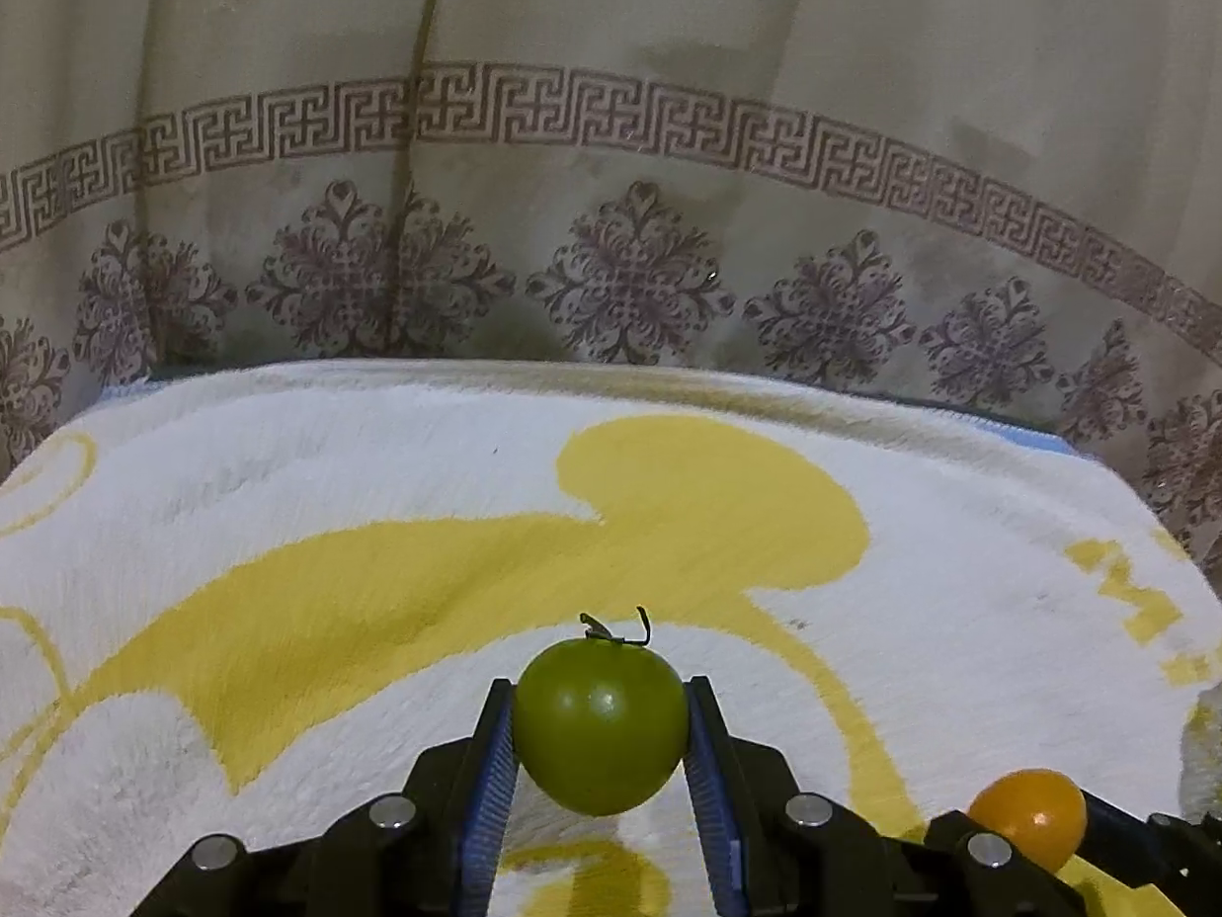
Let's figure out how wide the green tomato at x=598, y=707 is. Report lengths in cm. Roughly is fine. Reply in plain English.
From the image, the width of the green tomato at x=598, y=707 is estimated at 3 centimetres.
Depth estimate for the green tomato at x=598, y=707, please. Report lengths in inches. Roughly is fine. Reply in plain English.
The distance from the camera to the green tomato at x=598, y=707 is 4 inches.
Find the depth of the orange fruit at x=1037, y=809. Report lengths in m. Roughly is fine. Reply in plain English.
In camera coordinates, the orange fruit at x=1037, y=809 has a depth of 0.12 metres.
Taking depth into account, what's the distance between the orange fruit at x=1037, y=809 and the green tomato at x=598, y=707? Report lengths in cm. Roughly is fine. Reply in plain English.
The distance separating the orange fruit at x=1037, y=809 and the green tomato at x=598, y=707 is roughly 12 centimetres.
